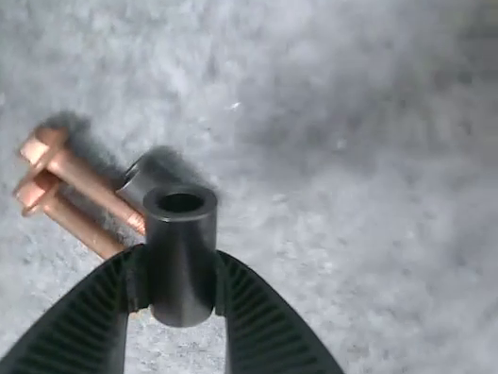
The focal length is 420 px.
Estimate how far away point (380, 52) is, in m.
0.138
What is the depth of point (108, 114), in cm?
15.1
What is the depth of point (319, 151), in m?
0.157
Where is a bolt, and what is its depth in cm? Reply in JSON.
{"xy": [36, 191], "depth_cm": 14.9}
